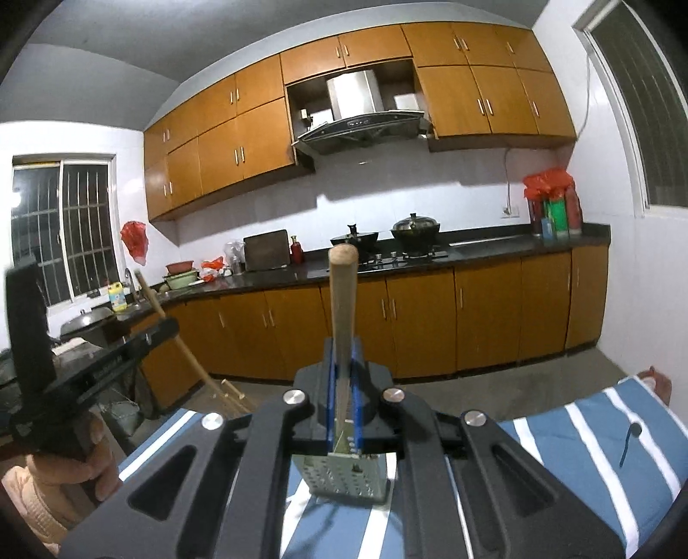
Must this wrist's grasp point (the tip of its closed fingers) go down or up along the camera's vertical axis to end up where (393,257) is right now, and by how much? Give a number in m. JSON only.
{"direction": "up", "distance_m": 0.173}

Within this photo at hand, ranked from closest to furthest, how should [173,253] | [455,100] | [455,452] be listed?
[455,452] < [455,100] < [173,253]

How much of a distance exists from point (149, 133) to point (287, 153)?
168.2 centimetres

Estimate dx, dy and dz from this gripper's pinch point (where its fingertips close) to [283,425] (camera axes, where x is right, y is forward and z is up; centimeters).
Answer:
(-1.8, -6.5, -0.4)

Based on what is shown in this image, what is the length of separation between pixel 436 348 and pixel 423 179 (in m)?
1.188

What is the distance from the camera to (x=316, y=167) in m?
1.937

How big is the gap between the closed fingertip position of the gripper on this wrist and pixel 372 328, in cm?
142.2

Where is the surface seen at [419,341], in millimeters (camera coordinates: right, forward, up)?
(448, 1478, -356)

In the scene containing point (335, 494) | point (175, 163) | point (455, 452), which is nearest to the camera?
point (455, 452)

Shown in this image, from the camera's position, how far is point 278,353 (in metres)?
1.711

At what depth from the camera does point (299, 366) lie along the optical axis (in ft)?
5.574

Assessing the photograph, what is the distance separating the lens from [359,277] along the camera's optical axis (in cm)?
146.3

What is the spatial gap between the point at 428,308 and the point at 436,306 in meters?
0.043

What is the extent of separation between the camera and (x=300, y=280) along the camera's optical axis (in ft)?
5.076

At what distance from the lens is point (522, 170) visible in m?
1.565

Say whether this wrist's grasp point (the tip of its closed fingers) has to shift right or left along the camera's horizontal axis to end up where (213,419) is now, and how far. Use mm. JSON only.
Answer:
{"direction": "left", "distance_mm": 39}

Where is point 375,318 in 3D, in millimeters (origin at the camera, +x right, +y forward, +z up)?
(189, 1501, -221)

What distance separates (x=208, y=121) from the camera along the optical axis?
1.636 meters

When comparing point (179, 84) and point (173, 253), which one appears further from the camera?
point (173, 253)

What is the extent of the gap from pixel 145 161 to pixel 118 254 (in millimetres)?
965

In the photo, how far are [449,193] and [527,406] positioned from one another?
1516mm

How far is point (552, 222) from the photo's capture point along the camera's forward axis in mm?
1374

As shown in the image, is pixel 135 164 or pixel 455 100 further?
pixel 135 164

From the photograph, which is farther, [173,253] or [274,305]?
[173,253]

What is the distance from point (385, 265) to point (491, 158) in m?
1.226

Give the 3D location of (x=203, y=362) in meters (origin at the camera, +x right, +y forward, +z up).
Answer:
(-1.165, 1.923, -0.686)

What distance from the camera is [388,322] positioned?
58.69 inches
